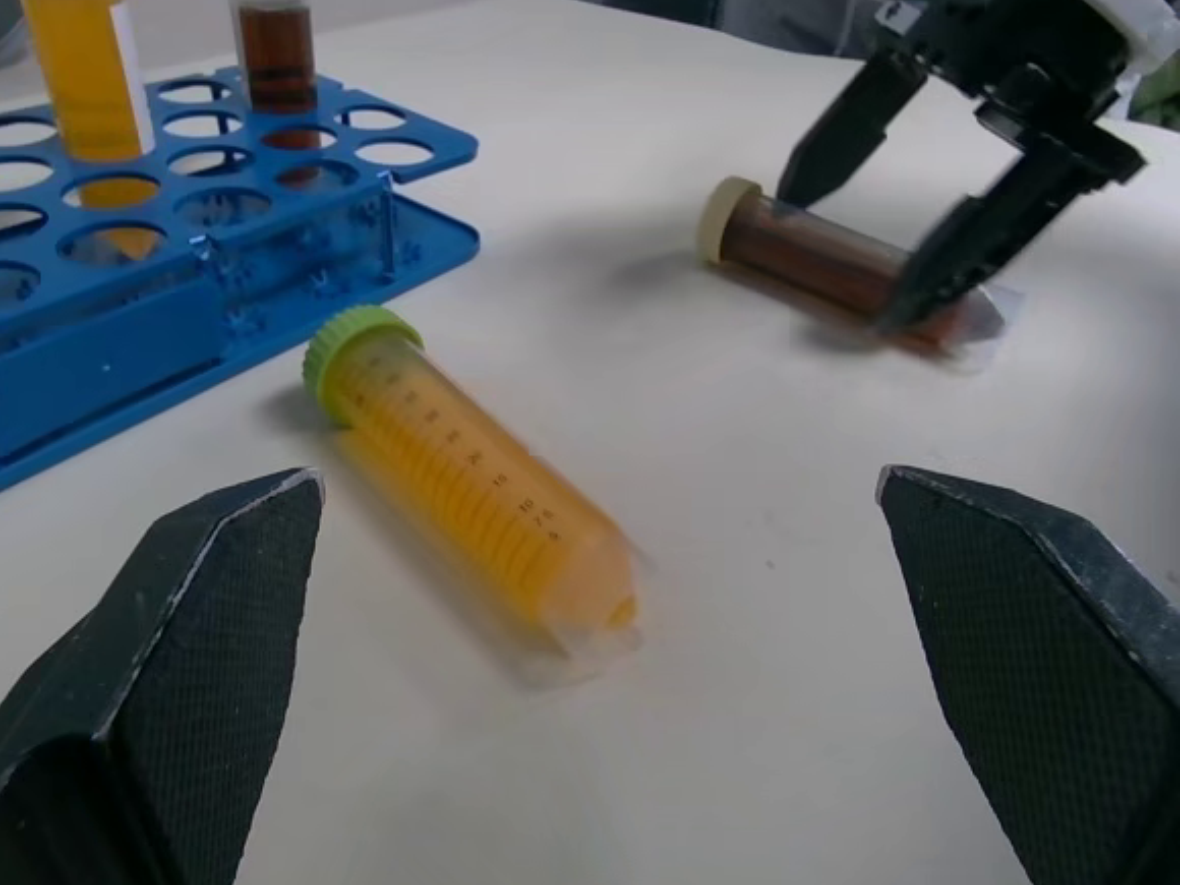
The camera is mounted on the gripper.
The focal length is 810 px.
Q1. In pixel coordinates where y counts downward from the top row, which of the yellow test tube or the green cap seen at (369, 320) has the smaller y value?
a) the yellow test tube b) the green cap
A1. b) the green cap

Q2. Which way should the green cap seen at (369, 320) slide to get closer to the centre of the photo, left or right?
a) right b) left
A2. a) right

